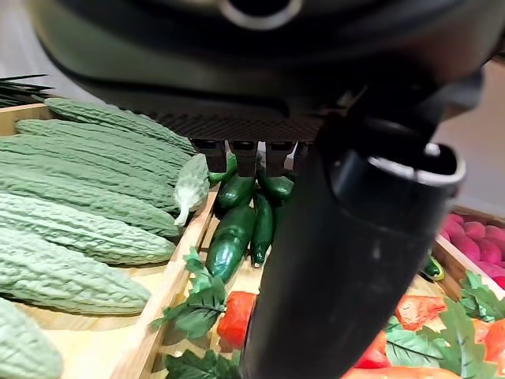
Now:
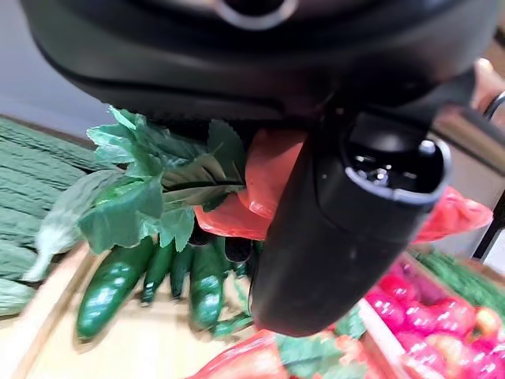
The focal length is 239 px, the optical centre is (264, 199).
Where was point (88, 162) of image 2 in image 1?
[192, 147]
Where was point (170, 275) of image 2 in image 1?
[274, 242]
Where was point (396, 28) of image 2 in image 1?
on the gripper
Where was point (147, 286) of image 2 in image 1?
[257, 250]
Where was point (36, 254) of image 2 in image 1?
[170, 214]
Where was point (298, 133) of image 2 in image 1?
moved
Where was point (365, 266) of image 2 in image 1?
on the gripper
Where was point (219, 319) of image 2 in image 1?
hidden
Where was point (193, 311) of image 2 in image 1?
hidden
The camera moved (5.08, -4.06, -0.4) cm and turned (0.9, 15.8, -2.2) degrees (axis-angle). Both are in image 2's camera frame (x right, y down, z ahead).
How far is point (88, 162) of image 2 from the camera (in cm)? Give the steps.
In image 1: (192, 147)
Lens distortion: small
Corrected for the turn = (192, 147) rotated by (-0.9, -15.8, 2.2) degrees = (114, 140)
Parallax in x = 114 - 88 = 26 px
Pixels from centre = 114 - 264 = -150 px
Depth = (focal length * move right - pixels from centre * move ahead) / parallax = (239 * 5.08 - (-150) * (-0.4)) / 26 = (1214.12 - 60) / 26 = 1154.12 / 26 = 44.4 cm
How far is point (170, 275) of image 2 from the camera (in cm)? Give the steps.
In image 1: (274, 242)
Lens distortion: small
Corrected for the turn = (274, 242) rotated by (-0.9, -15.8, 2.2) degrees = (205, 246)
Parallax in x = 205 - 170 = 35 px
Pixels from centre = 205 - 264 = -59 px
Depth = (focal length * move right - pixels from centre * move ahead) / parallax = (239 * 5.08 - (-59) * (-0.4)) / 35 = (1214.12 - 23.6) / 35 = 1190.52 / 35 = 34.0 cm
